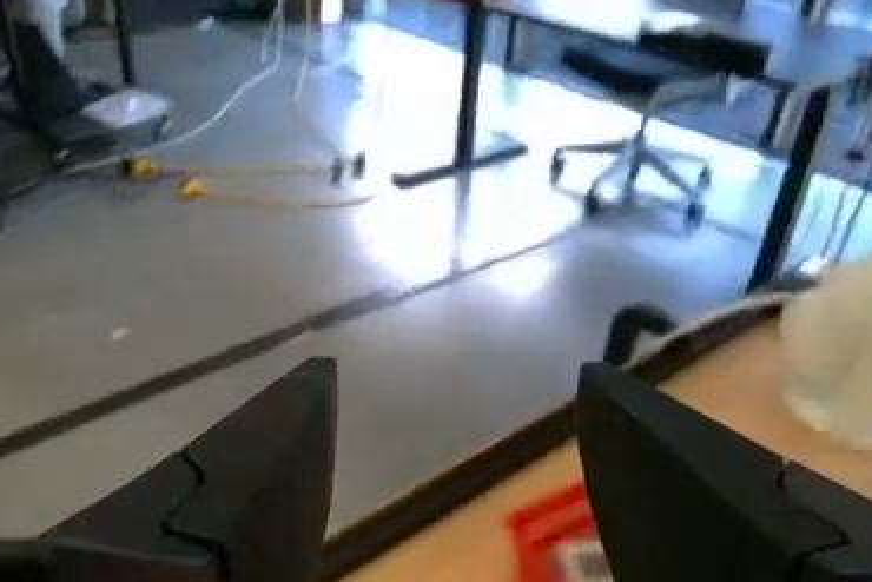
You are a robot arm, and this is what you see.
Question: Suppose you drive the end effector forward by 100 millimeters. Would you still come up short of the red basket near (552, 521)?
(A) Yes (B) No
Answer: (A) Yes

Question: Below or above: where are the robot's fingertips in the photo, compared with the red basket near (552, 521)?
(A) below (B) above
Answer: (B) above

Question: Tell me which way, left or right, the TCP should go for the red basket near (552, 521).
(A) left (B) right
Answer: (B) right

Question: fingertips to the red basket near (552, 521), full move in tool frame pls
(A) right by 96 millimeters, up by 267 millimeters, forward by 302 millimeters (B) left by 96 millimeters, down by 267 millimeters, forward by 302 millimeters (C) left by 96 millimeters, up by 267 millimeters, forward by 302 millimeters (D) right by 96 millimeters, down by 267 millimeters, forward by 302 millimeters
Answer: (D) right by 96 millimeters, down by 267 millimeters, forward by 302 millimeters

